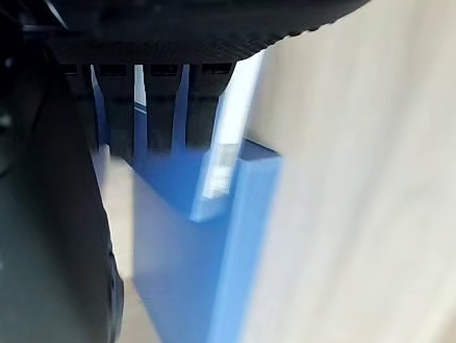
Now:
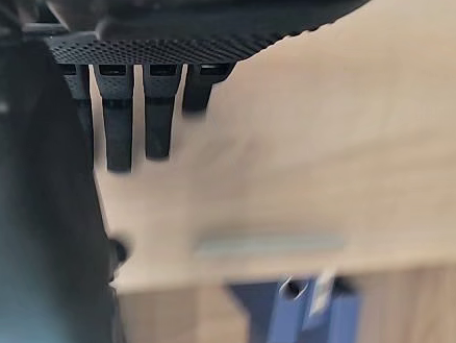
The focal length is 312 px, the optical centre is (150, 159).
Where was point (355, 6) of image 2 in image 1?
on the gripper
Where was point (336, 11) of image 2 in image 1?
on the gripper
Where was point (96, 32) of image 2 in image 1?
on the gripper
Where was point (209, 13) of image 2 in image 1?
on the gripper
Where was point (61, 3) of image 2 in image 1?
on the gripper
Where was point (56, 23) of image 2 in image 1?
on the gripper
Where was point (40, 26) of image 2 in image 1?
on the gripper
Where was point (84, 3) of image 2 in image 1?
on the gripper
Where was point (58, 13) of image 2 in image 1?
on the gripper
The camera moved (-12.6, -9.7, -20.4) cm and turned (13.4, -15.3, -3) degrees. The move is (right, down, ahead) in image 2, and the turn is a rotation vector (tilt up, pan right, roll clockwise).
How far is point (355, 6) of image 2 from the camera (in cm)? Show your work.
Match in image 1: it moves with the camera, so can't triangulate
Estimated depth ≈ 5.7 cm
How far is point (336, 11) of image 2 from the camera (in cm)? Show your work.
Match in image 1: it moves with the camera, so can't triangulate
Estimated depth ≈ 5.7 cm
